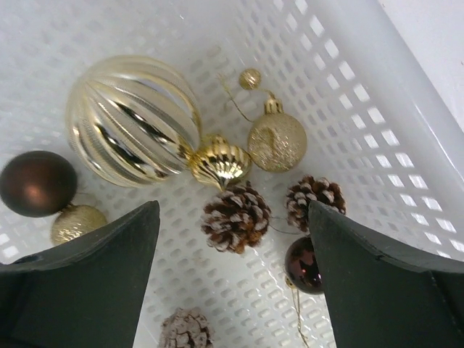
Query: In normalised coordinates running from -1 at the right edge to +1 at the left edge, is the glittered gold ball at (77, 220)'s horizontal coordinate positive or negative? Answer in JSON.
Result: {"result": "positive"}
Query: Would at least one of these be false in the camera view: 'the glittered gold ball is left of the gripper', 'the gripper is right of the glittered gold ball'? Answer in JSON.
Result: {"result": "no"}
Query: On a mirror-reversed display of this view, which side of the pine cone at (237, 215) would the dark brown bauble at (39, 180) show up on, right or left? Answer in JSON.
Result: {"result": "right"}
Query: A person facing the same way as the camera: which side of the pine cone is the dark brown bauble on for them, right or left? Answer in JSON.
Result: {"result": "left"}
